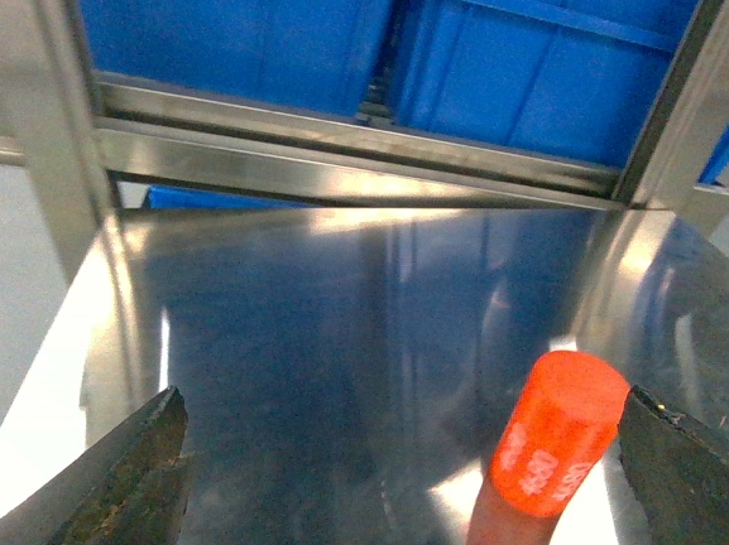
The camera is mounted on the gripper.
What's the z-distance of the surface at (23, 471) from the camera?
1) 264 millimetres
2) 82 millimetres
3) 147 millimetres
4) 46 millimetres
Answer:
1
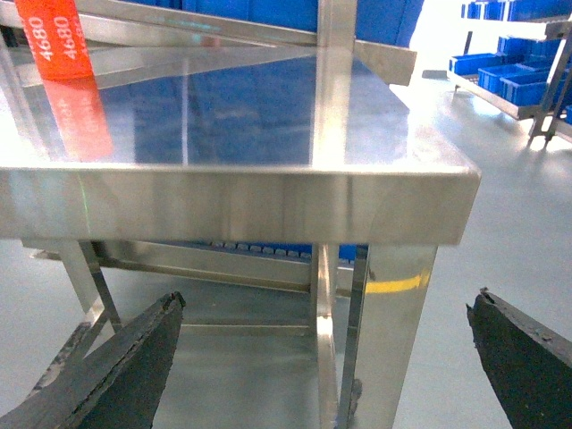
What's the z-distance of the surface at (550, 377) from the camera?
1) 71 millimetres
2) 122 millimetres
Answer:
1
